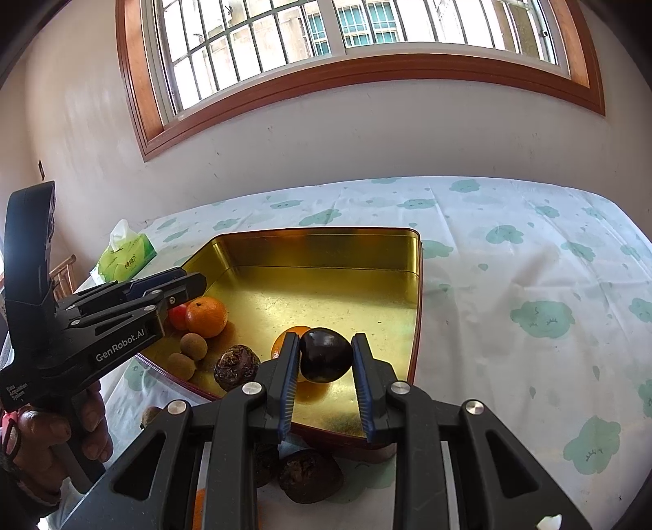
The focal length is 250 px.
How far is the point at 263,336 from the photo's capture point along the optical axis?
0.700 ft

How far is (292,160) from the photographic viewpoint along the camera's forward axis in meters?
0.62

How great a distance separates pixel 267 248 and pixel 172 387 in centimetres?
18.1

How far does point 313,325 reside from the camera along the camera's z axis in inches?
8.38

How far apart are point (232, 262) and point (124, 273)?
0.857 feet

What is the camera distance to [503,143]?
43.1cm

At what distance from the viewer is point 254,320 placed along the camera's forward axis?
23.1 cm

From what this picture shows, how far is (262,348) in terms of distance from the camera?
0.661 feet

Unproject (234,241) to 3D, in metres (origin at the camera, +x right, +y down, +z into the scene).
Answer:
(-0.108, -0.043, 0.288)

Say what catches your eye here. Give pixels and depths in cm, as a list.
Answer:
- gold tin tray (326,248): 25.5 cm
- small red fruit (178,317): 22.2 cm

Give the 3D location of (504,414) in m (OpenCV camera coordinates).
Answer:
(0.113, 0.087, 0.110)

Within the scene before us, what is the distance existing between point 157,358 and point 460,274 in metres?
0.32

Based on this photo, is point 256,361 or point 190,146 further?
point 190,146

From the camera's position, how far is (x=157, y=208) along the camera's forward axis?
857 millimetres

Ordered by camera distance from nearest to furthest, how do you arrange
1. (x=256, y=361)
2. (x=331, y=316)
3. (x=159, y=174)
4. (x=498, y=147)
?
(x=256, y=361) < (x=331, y=316) < (x=498, y=147) < (x=159, y=174)

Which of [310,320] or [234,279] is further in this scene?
[234,279]

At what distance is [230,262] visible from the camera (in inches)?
12.24

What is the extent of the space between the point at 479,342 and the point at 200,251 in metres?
0.29
